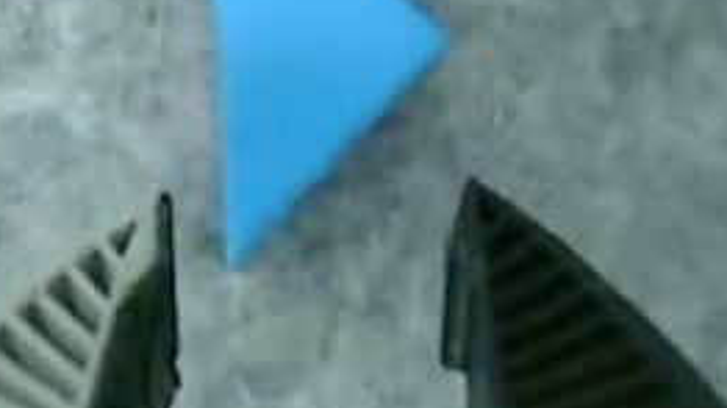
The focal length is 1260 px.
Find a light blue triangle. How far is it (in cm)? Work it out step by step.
Pixel: (301, 40)
Opposite edges: (216, 44), (443, 33)
Size in pixels = √((443 − 216)² + (44 − 33)²) = 227 px
True size ≈ 2.3 cm
Depth = focal length × true size ÷ size in pixels = 1260 × 2.3 ÷ 227 = 12.8 cm
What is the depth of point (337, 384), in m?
0.137
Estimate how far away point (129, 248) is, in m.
0.114
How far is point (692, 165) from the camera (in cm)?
13.6
